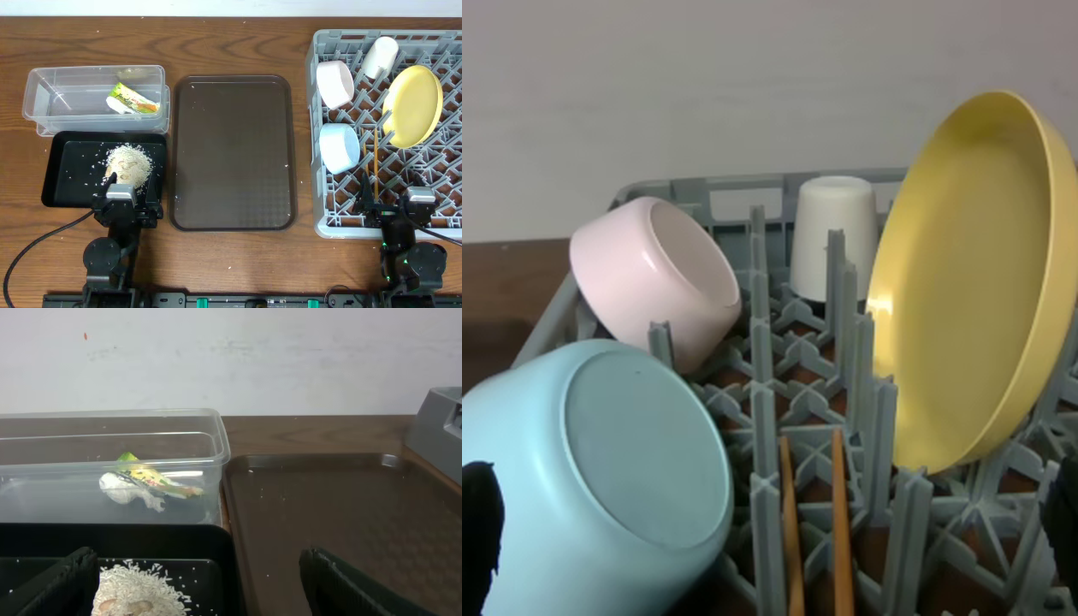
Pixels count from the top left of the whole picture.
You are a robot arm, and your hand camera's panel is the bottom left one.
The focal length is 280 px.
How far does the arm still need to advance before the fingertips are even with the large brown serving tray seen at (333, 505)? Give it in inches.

8.9

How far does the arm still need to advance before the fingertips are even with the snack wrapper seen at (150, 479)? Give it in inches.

6.7

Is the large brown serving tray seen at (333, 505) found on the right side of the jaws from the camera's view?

Yes

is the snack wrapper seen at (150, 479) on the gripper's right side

No

